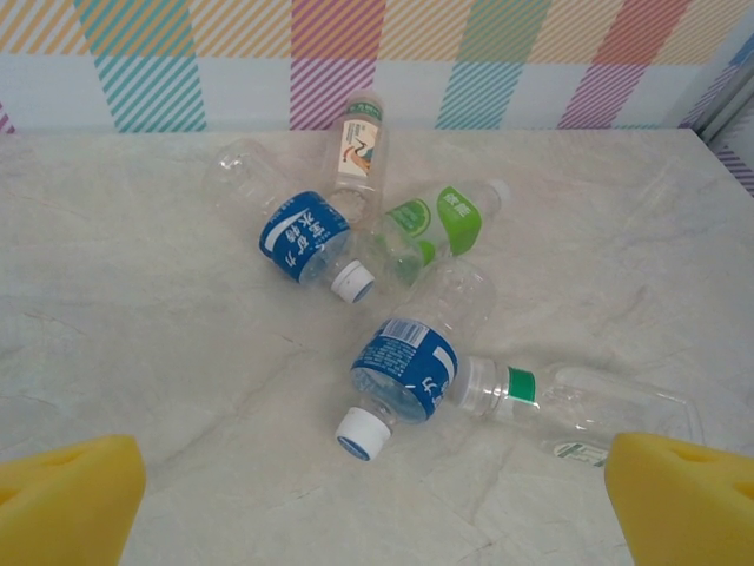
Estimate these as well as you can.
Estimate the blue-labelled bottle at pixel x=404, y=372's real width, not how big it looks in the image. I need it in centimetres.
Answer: 6.0 centimetres
